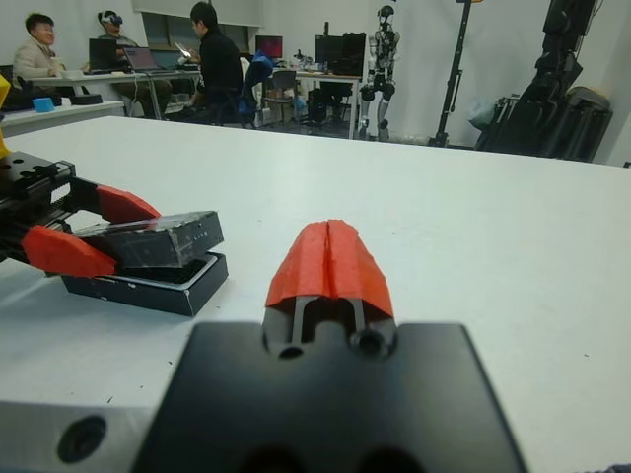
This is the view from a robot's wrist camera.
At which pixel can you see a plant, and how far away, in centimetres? I can't answer that: there isn't a plant in the photo.
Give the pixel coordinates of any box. column 148, row 286
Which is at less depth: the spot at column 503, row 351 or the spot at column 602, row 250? The spot at column 503, row 351.
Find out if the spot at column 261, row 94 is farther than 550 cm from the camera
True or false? False.
